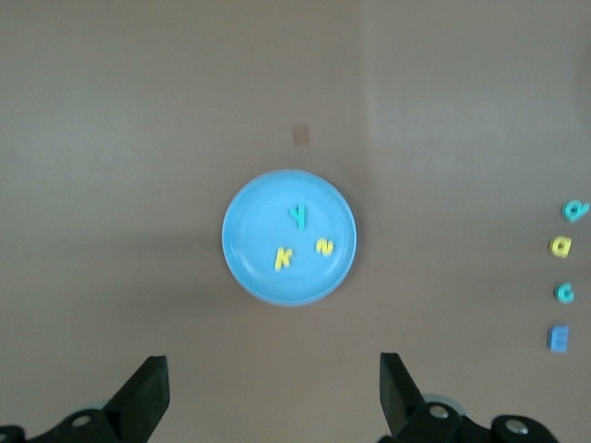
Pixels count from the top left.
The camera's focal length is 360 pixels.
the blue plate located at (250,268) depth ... 55.0 cm.
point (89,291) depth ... 57.7 cm.
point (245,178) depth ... 54.0 cm.
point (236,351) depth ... 57.8 cm.
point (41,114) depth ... 54.2 cm.
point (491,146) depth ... 51.7 cm.
